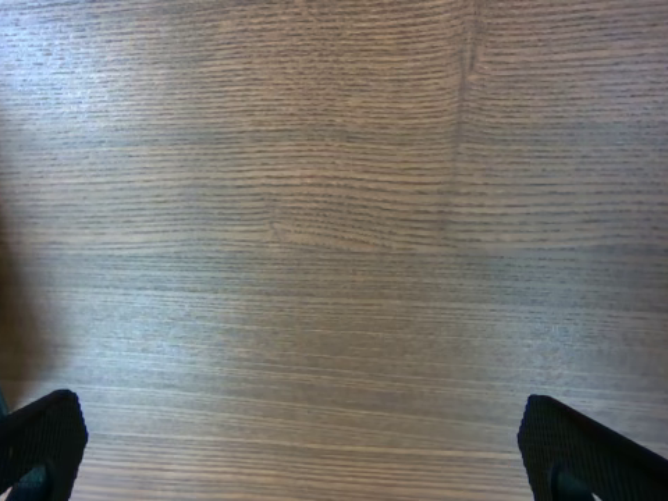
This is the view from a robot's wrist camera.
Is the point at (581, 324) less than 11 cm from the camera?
no
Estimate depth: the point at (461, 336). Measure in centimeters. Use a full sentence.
Measured from the camera, the point at (461, 336) is 21.9 cm away.
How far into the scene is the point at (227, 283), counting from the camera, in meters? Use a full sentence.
The range from the camera to the point at (227, 283) is 0.214 m.
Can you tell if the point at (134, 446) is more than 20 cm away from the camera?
yes
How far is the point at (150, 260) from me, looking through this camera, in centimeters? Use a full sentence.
Along the camera's viewing axis, the point at (150, 260) is 21.1 cm out.
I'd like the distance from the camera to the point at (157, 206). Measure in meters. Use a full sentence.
The distance between the lens and the point at (157, 206) is 0.200 m.
